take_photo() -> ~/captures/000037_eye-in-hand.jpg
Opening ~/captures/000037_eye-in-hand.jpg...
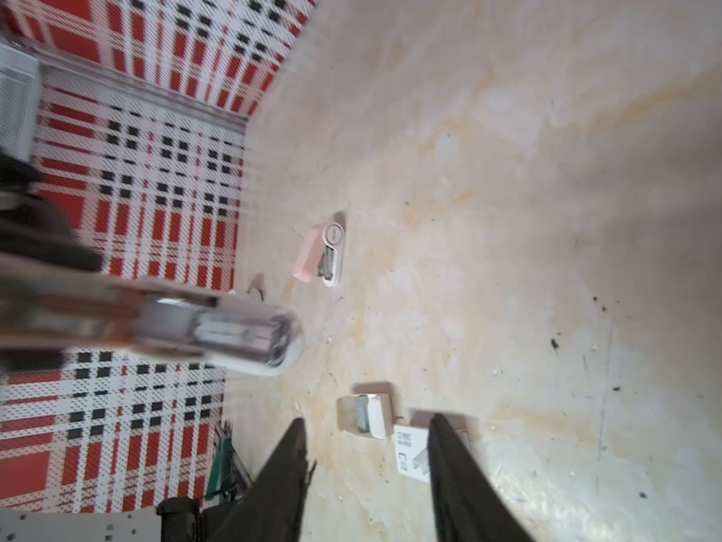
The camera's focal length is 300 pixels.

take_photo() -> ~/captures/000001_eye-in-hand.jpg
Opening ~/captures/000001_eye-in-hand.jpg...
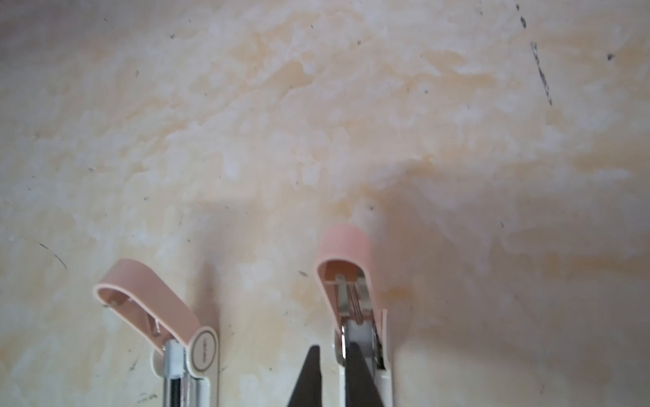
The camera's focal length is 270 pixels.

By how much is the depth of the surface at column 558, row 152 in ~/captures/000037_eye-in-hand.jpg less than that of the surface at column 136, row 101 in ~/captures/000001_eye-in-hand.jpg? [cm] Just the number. 10.0
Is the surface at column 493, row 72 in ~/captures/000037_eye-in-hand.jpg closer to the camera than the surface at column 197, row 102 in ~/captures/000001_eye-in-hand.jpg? Yes.
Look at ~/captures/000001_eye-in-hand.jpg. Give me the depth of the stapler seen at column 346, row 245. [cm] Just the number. 10.1
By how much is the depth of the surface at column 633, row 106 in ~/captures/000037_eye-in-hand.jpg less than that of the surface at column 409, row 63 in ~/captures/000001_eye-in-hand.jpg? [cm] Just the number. 5.3
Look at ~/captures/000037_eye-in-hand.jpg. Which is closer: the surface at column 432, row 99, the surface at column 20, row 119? surface at column 432, row 99
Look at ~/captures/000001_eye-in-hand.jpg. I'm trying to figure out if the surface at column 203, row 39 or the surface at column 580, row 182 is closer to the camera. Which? surface at column 580, row 182
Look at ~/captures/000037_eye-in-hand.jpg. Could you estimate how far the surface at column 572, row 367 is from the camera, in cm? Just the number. 14.8
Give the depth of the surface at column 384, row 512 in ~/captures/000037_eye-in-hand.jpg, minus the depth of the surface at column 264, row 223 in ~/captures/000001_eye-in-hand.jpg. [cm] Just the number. 6.0
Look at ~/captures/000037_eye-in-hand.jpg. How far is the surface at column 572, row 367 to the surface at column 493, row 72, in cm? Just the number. 17.5
